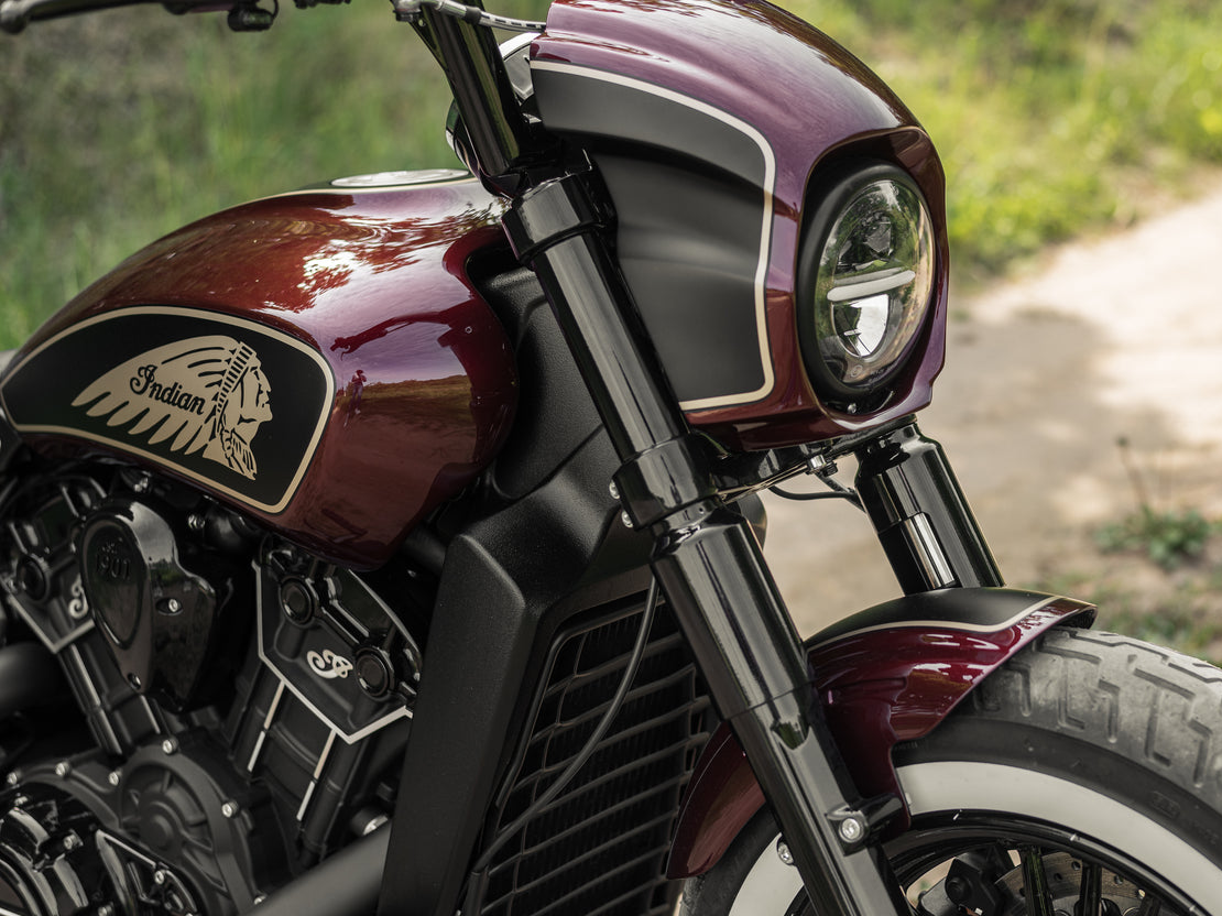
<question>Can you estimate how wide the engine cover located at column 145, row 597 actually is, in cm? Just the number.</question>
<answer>8.6</answer>
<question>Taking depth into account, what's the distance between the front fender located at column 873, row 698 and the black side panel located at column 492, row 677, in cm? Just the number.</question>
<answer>27.0</answer>
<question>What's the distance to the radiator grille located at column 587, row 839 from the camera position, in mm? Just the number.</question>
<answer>1639</answer>
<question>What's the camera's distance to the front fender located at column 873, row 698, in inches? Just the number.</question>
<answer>54.3</answer>
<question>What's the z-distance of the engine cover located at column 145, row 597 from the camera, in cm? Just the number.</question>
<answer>158.4</answer>
